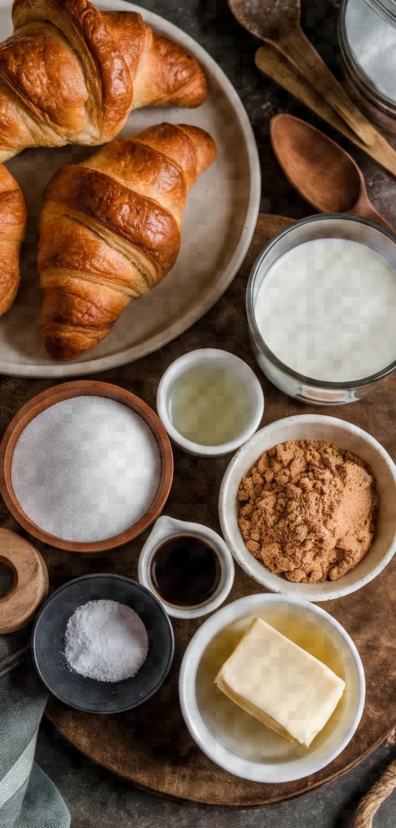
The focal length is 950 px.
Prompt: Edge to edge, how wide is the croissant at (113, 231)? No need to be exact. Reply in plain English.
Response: Measured across, the croissant at (113, 231) comes to 8 cm.

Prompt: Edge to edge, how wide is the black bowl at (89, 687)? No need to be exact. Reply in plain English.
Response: The real-world width of the black bowl at (89, 687) is close to 8 cm.

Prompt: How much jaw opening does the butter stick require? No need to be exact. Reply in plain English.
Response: Measured across, the butter stick comes to 4 cm.

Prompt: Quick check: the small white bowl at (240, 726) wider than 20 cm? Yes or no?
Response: no

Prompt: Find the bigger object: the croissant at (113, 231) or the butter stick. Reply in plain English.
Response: Of the two objects, the croissant at (113, 231) and the butter stick, the larger is the croissant.

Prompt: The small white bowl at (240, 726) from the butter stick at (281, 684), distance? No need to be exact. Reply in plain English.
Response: Between the small white bowl at (240, 726) and the butter stick at (281, 684), the distance is 4 cm.

